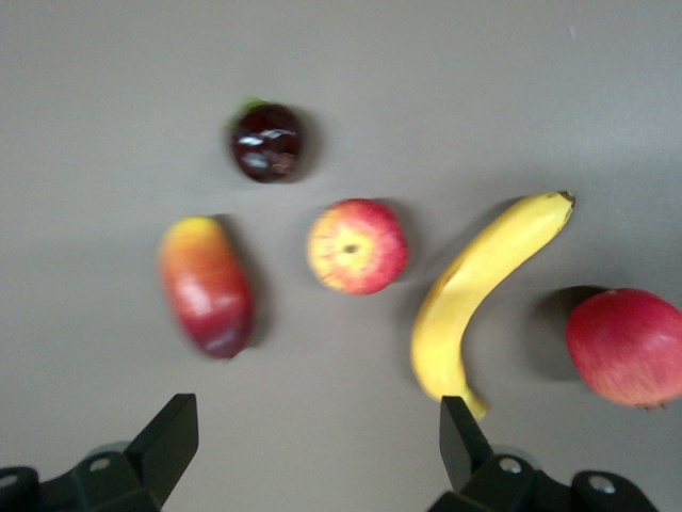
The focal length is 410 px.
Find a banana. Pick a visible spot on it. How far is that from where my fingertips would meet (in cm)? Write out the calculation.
Where the fingertips would meet: pixel (318, 416), depth: about 16.4 cm
Banana: pixel (470, 308), depth: about 30.7 cm
Ahead = object depth - fingertip depth = 30.7 - 16.4 = 14.3 cm
Right of the fingertips: about 10.4 cm
Down from the fingertips: about -2.6 cm
Distance = sqrt(ahead^2 + right^2 + down^2) = sqrt(14.3^2 + 10.4^2 + (-2.6)^2) = 17.9 cm
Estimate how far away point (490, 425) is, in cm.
35.5
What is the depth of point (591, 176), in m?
0.31
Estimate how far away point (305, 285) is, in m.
0.36
